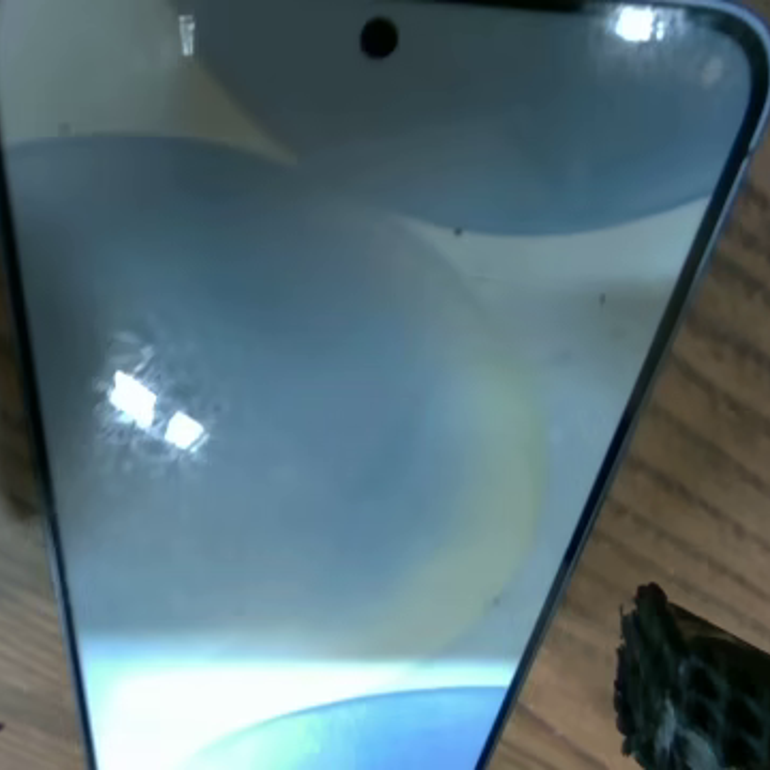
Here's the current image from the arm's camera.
**Find: distance between gripper tips and the phone. (Unit: cm) No need to be exact.**
Approx. 6 cm

